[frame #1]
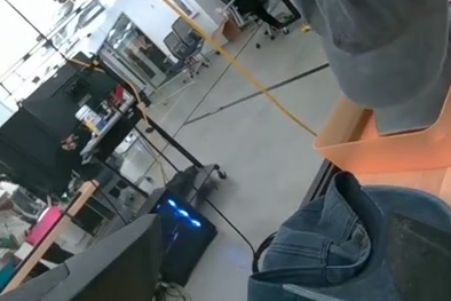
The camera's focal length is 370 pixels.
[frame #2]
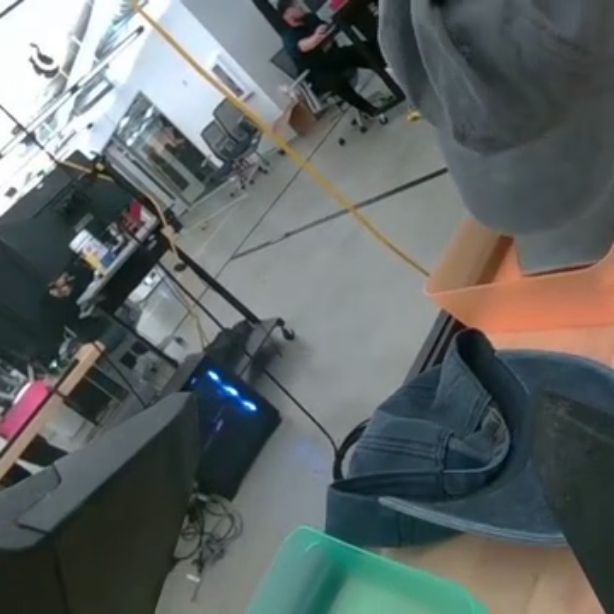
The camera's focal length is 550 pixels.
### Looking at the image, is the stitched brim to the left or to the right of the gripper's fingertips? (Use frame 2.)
right

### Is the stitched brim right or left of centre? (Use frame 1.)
right

